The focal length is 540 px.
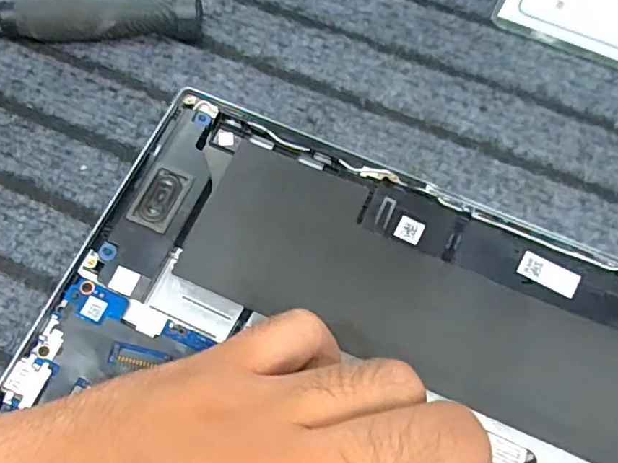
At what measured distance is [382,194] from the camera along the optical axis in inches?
9.38

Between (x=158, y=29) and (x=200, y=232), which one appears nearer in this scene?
(x=200, y=232)

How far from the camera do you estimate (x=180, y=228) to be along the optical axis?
0.219 m

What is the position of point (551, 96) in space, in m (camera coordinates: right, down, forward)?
(0.111, -0.062, 0.280)

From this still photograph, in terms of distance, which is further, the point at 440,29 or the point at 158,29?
the point at 440,29

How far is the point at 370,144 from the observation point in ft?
0.855

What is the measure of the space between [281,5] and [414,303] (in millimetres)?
168

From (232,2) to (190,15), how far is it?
0.119 feet

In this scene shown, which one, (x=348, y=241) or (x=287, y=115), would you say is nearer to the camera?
(x=348, y=241)

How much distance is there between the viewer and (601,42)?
28.8 cm

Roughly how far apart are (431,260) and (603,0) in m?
0.153

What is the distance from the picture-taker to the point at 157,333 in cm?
20.4

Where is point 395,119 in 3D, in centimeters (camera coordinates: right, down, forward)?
(3.8, -5.1, 26.5)

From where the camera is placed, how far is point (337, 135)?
261 millimetres

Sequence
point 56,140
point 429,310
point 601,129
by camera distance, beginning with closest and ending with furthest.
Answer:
point 429,310, point 56,140, point 601,129

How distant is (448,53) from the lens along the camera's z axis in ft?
0.930

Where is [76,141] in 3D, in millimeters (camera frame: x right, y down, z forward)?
(-110, -42, 245)

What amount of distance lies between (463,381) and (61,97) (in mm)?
220

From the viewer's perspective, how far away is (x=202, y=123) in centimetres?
24.1

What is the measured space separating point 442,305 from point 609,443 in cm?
7.4

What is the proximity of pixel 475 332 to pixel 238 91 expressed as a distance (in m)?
0.153

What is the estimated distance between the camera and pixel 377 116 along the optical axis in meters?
0.264

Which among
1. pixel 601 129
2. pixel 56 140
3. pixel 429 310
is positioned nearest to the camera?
pixel 429 310
